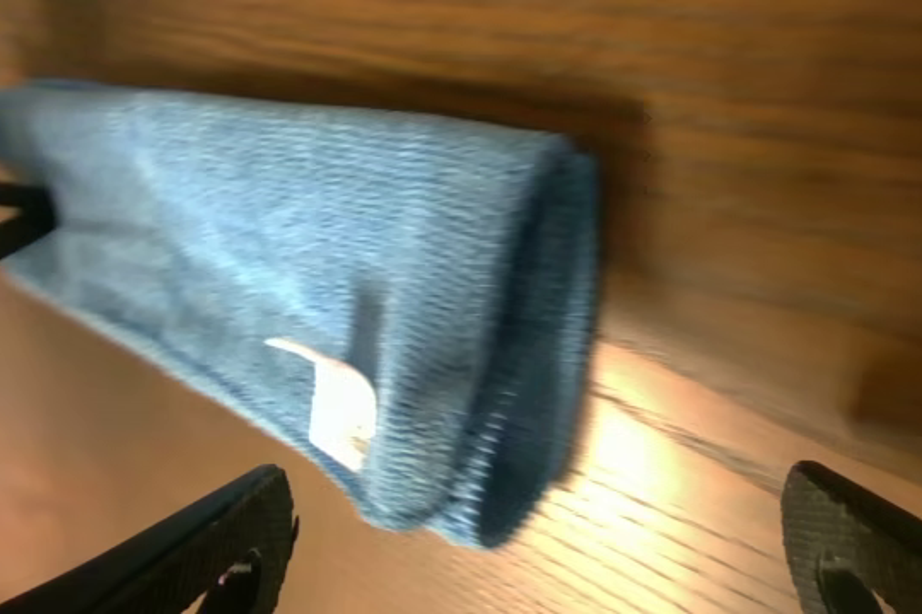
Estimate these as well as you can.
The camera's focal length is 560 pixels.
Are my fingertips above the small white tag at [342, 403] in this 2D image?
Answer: no
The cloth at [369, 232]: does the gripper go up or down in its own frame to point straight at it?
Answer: up
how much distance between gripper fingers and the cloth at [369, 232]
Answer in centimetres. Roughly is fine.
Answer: around 7 cm
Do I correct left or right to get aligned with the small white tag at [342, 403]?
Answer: left
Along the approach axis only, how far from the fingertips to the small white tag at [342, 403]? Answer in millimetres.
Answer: around 43 mm
